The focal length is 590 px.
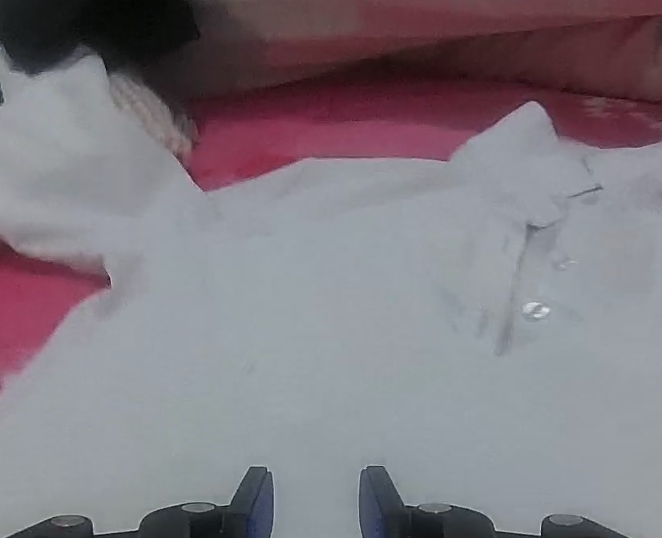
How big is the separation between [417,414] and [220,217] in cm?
22.4

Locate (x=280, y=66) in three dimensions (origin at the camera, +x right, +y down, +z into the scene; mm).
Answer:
(-51, -211, 595)

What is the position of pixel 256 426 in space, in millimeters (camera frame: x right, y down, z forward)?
(-32, 68, 251)

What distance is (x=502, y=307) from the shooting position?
0.30 meters

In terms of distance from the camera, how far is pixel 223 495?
21.9cm

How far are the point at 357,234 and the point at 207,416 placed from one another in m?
0.16

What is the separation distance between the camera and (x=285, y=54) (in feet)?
1.88

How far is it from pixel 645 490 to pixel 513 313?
0.12 m

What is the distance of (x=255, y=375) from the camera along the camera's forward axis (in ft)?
0.92

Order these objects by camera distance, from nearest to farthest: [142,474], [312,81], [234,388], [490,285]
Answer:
1. [142,474]
2. [234,388]
3. [490,285]
4. [312,81]

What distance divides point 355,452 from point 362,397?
0.03 m

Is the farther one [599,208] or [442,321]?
[599,208]

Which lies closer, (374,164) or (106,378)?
(106,378)

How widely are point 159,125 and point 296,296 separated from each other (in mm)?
259

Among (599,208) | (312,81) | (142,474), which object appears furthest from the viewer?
(312,81)

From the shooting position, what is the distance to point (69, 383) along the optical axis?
291 millimetres

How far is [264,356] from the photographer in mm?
291

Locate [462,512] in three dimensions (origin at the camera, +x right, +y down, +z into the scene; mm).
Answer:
(23, 42, 97)

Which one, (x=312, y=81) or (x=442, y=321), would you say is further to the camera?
(x=312, y=81)

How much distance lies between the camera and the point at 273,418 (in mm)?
253

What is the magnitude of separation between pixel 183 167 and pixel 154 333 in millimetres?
220

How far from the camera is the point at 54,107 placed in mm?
457

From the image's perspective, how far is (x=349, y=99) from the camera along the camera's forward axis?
592 mm
